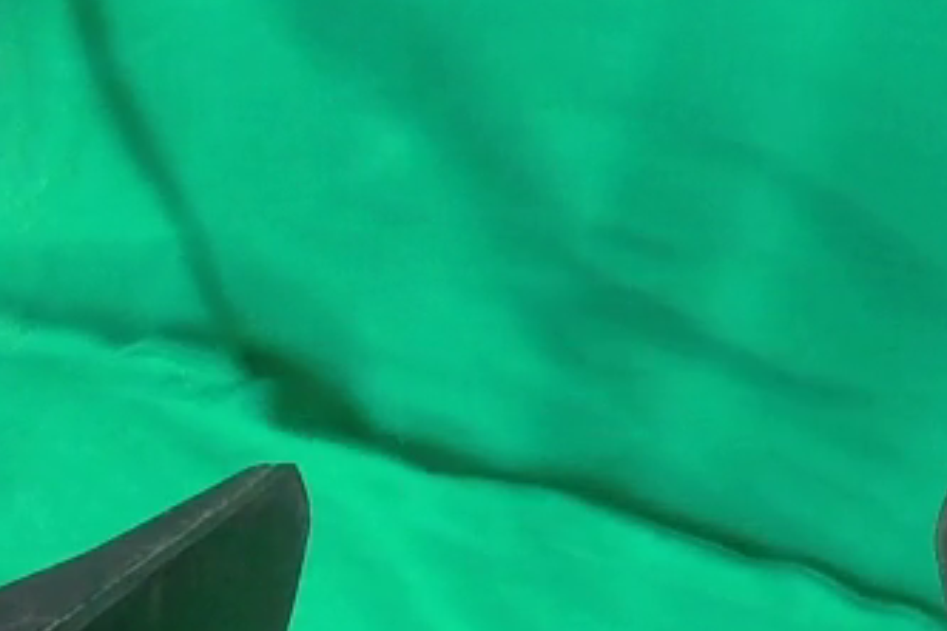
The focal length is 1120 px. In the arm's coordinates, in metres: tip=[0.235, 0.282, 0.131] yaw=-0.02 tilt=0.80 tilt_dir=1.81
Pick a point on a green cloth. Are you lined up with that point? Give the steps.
Green cloth: at (652, 129)
Spot straight below the gripper: (749, 396)
Gap right in the image ≈ -0.023 m
Gap up in the image ≈ 0.061 m
Image right, in the arm's axes = (cos(yaw), sin(yaw)) = (cos(-0.02), sin(-0.02)) = (1.000, -0.020)
Image up, in the arm's axes = (-sin(yaw), cos(yaw)) = (0.020, 1.000)
Move = gap right × image right + gap up × image up = -0.023 × (1.000, -0.020) + 0.061 × (0.020, 1.000) = (-0.022, 0.061) m
Target = tip + move = (0.235, 0.282) + (-0.022, 0.061) = (0.213, 0.343) m
Distance to move = √((-0.022)² + 0.061²) = 0.065 m
Lined up (within 0.02 m)? 0.065 ≥ 0.02, so no
